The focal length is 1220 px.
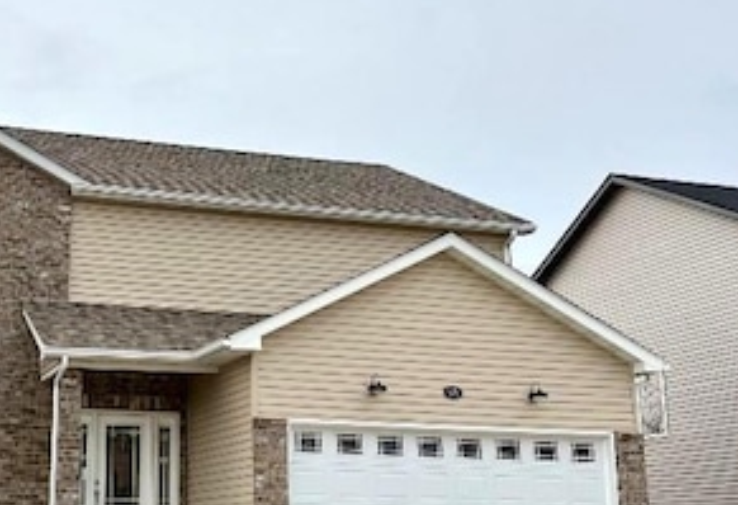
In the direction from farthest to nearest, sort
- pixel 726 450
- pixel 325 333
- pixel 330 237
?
pixel 726 450 → pixel 330 237 → pixel 325 333

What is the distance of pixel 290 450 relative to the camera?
1622cm

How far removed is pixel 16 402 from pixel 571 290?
15388 mm

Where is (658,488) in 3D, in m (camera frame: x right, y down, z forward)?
(5.84, 4.82, 26.35)

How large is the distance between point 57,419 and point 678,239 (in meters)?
14.5

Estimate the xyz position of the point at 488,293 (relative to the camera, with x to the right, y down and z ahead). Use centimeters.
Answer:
(168, 58, 1801)

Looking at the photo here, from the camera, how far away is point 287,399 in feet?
53.3

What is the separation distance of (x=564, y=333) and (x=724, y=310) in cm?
775

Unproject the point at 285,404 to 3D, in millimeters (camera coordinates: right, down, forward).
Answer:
(-1113, 2010, 16240)

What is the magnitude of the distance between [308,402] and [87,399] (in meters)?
3.70

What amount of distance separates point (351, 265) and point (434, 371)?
383 cm

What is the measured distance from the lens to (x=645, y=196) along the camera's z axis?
27.0m

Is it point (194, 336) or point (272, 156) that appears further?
point (272, 156)

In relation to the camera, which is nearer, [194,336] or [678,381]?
[194,336]

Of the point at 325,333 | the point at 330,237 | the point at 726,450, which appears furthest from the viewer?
the point at 726,450

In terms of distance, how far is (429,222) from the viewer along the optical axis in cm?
2118

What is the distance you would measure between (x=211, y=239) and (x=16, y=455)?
468 centimetres

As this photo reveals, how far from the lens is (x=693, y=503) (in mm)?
25404

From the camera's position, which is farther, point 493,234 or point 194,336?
point 493,234

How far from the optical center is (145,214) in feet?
63.1

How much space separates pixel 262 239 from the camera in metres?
20.0

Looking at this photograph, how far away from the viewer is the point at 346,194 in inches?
842

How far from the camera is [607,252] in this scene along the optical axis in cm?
2812
